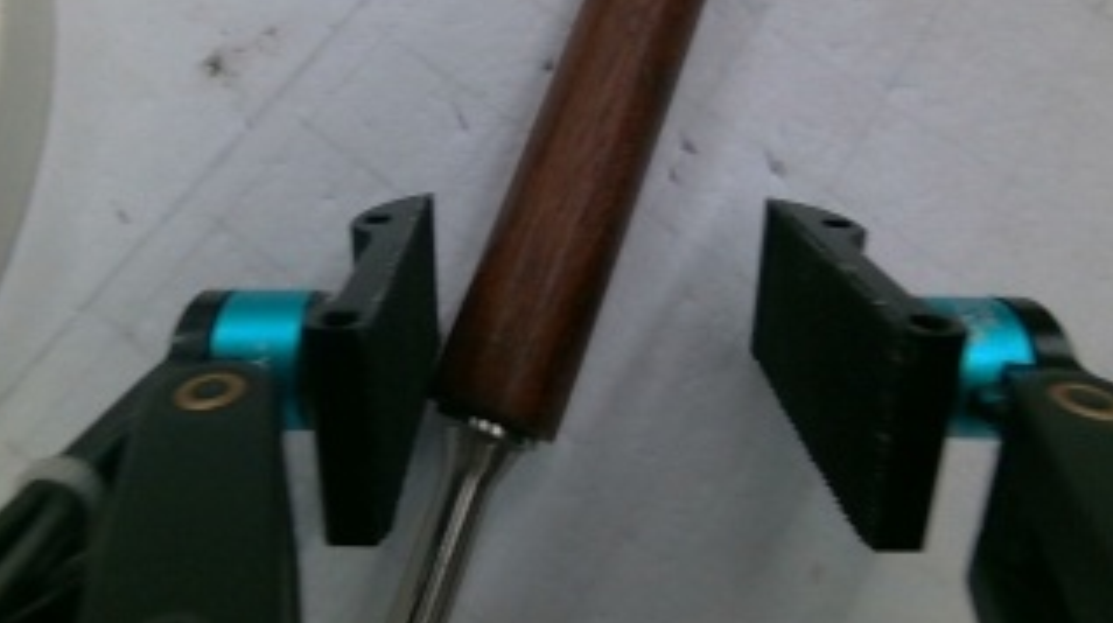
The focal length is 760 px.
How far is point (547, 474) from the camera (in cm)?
10.4
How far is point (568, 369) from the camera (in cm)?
10.1
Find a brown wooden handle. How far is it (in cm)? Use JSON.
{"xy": [523, 330], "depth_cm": 9.2}
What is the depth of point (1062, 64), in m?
0.129
